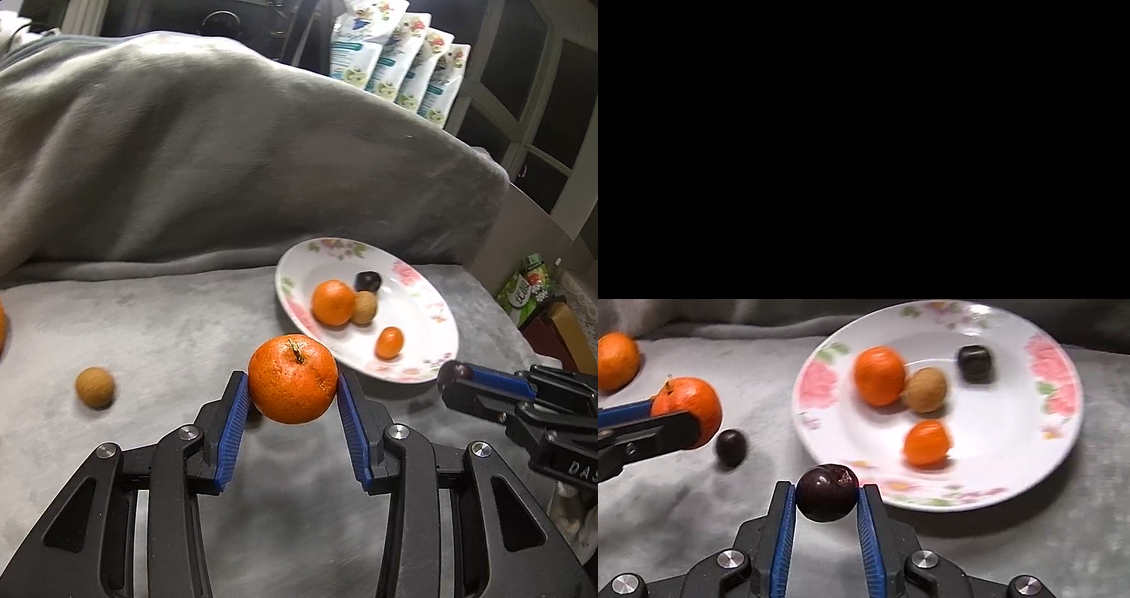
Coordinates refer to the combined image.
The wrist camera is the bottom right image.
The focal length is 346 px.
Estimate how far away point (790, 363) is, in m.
0.292
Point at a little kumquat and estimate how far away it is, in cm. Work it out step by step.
Location: (927, 442)
Opposite edges: (903, 445), (952, 445)
Span in the image = 952 - 903 = 49 px
True span: about 2.7 cm
Depth = focal length * true span / span in the image = 346 * 2.7 / 49 = 19.1 cm
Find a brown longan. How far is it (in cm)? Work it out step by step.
Location: (925, 389)
Opposite edges: (903, 390), (947, 390)
Span in the image = 947 - 903 = 44 px
True span: about 2.7 cm
Depth = focal length * true span / span in the image = 346 * 2.7 / 44 = 21.2 cm
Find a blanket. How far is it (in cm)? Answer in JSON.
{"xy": [1100, 557], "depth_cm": 11.9}
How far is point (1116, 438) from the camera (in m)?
0.159
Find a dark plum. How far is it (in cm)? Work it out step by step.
Location: (827, 492)
Opposite edges: (795, 493), (858, 493)
Span in the image = 858 - 795 = 63 px
True span: about 2.2 cm
Depth = focal length * true span / span in the image = 346 * 2.2 / 63 = 12.1 cm
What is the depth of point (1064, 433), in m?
0.147
